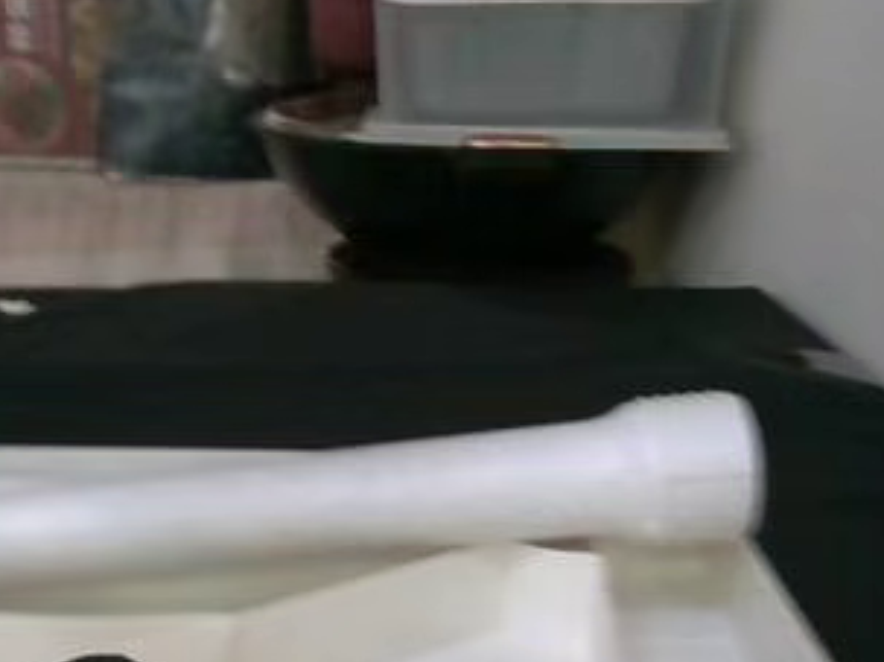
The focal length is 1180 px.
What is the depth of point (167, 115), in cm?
108.7
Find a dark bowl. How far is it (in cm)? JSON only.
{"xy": [497, 199], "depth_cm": 88.4}
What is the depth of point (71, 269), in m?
1.123
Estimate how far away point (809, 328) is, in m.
0.770
